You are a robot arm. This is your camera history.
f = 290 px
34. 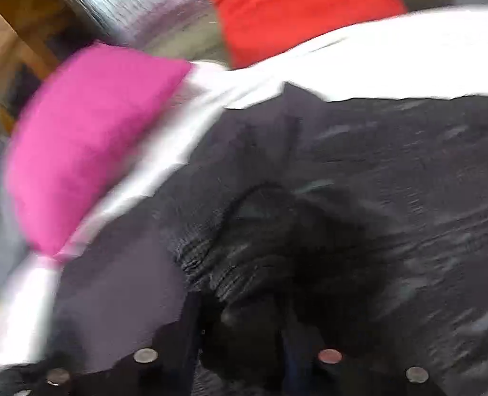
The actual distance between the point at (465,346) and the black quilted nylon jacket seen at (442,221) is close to 3 inches.
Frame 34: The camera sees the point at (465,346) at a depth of 3 inches.
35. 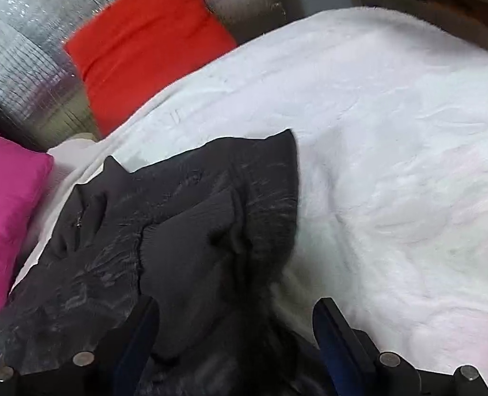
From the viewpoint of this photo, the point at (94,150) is 20 inches away.
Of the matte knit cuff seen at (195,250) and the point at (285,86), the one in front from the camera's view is the matte knit cuff seen at (195,250).
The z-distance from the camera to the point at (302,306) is 7 inches.
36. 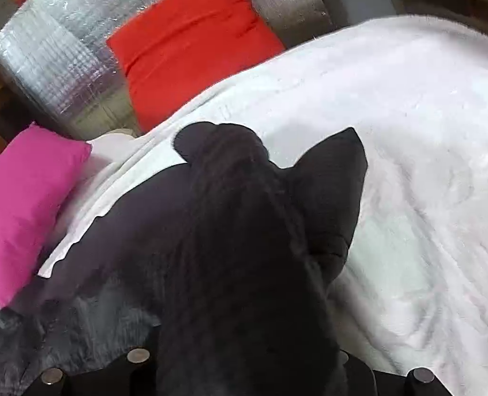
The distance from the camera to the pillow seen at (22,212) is 16 inches.
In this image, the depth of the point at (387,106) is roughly 9 inches.
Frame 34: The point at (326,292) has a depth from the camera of 6 inches.
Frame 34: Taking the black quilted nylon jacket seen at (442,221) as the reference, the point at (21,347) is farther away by 6 inches.
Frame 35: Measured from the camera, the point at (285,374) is 5 inches away.
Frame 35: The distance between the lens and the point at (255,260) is 7 inches.
